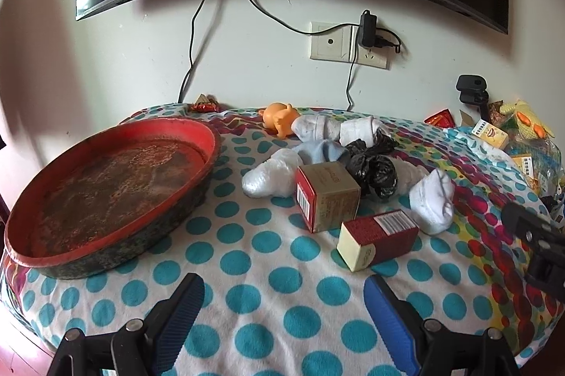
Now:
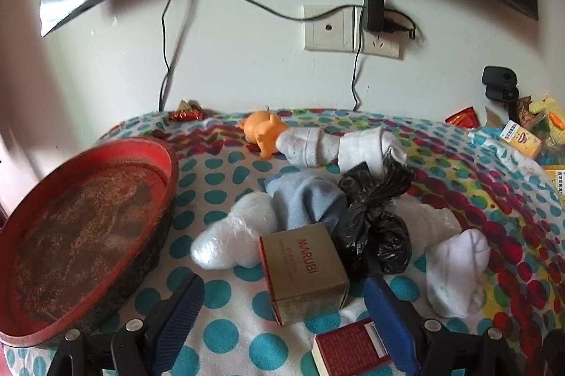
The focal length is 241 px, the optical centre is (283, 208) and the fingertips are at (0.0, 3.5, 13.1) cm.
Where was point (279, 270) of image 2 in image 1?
[314, 179]
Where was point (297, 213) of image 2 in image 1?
[319, 158]
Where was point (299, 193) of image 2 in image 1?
[320, 146]
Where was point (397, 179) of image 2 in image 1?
[384, 143]
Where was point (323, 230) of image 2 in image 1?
[339, 163]
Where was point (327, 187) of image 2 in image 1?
[338, 145]
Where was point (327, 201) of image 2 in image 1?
[338, 153]
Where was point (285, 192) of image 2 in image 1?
[307, 149]
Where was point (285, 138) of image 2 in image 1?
[299, 121]
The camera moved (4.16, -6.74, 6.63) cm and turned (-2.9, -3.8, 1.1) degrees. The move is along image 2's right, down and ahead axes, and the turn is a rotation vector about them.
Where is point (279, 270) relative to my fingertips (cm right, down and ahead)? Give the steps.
Same point in image 1: (314, 179)
Lens distortion: small
Corrected for the turn = (314, 179) rotated by (2.9, 3.8, -1.1) degrees = (330, 165)
Shift in y = 165 - 270 = -105 px
Pixels from centre = 165 - 208 = -43 px
Depth = (focal length * move down - pixels from centre * move ahead) / shift = (241 * (-6.74) - (-43) * 6.63) / (-105) = (-1624.34 - (-285.09)) / (-105) = -1339.25 / (-105) = 12.8 cm
Right of the camera = (x - centre x) * depth / focal length = (279 - 283) * 12.8 / 241 = -0.2 cm
Down from the camera = (y - centre y) * depth / focal length = (270 - 208) * 12.8 / 241 = 3.3 cm
Offset = (right, down, depth) - fingertips = (-0.2, 3.3, 12.8) - (0.0, 3.5, 13.1) = (-0.2, -0.2, -0.3) cm
If I closed now, would that point be between the fingertips? yes
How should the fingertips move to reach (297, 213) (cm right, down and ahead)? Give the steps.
Same point in image 1: (319, 158)
Lens distortion: small
Corrected for the turn = (319, 158) rotated by (2.9, 3.8, -1.1) degrees = (335, 144)
Shift in y = 144 - 213 = -69 px
Pixels from centre = 144 - 208 = -64 px
Depth = (focal length * move down - pixels from centre * move ahead) / shift = (241 * (-6.74) - (-64) * 6.63) / (-69) = (-1624.34 - (-424.32)) / (-69) = -1200.02 / (-69) = 17.4 cm
Right of the camera = (x - centre x) * depth / focal length = (297 - 283) * 17.4 / 241 = 1.0 cm
Down from the camera = (y - centre y) * depth / focal length = (213 - 208) * 17.4 / 241 = 0.4 cm
Offset = (right, down, depth) - fingertips = (1.0, 0.4, 17.4) - (0.0, 3.5, 13.1) = (1.0, -3.1, 4.3) cm
If I closed now, would that point be between the fingertips? no
